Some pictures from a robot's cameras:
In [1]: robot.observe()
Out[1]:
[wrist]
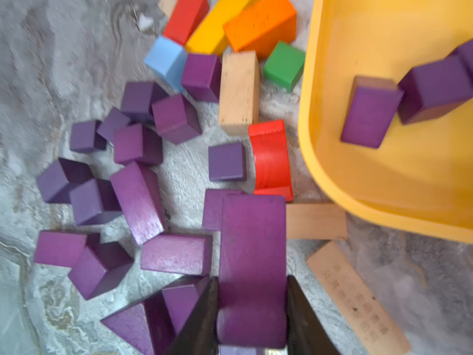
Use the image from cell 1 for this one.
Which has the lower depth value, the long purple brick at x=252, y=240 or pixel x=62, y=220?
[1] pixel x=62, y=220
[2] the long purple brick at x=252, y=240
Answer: 2
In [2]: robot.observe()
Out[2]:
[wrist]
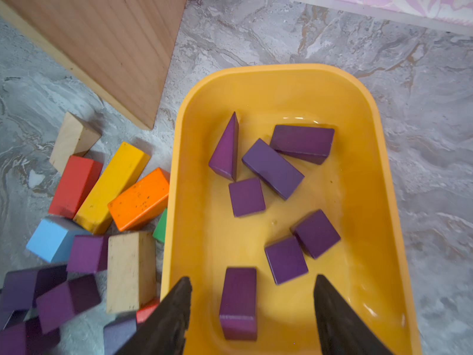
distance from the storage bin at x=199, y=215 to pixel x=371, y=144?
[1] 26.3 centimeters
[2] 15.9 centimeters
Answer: 2
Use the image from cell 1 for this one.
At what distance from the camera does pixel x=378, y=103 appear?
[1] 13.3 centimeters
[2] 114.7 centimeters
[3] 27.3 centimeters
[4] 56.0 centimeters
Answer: 1
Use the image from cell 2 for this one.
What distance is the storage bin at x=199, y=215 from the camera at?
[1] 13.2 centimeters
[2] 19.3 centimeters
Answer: 2
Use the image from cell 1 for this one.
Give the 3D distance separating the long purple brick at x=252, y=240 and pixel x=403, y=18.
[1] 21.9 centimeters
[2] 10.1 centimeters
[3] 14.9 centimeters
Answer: 1
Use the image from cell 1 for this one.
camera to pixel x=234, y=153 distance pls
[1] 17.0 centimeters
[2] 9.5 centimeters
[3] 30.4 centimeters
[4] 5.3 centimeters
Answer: 1
